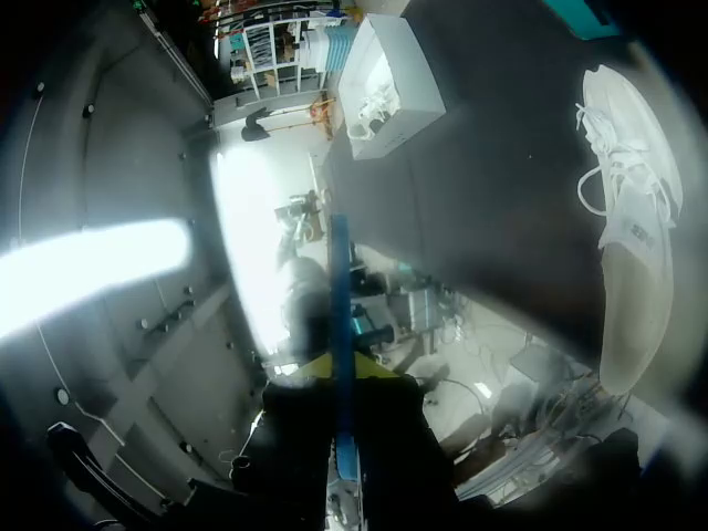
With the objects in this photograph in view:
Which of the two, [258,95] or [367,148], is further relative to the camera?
[258,95]

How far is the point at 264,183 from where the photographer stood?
13.529 feet

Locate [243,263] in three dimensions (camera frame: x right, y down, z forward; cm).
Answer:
(-198.3, -9.1, 422.7)

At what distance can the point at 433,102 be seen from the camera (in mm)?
337

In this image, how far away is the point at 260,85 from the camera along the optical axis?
11.202ft

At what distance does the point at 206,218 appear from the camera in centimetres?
391.5

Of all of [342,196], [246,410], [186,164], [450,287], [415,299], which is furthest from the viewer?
[246,410]

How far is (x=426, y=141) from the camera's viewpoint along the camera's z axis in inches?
17.67

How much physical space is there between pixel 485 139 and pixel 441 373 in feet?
8.264

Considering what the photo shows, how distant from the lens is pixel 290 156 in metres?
4.142

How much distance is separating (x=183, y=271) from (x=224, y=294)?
973 mm

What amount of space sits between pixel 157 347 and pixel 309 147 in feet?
14.236

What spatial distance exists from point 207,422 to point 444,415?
3.611 meters

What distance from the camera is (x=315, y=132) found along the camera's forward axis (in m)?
4.173

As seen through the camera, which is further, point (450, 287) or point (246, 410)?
point (246, 410)

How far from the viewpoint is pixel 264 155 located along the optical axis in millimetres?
4048

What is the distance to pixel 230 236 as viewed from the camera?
13.444 feet

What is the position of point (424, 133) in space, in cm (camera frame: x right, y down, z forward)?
(17.6, -30.6, 44.4)

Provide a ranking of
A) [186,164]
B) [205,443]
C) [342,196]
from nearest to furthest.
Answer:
[342,196] < [205,443] < [186,164]

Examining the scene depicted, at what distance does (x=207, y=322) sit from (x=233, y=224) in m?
1.912

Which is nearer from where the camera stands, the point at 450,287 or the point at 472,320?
the point at 450,287

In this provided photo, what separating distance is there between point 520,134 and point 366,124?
15.91 inches

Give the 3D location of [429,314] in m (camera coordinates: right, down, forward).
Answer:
(0.753, 0.418, 1.992)
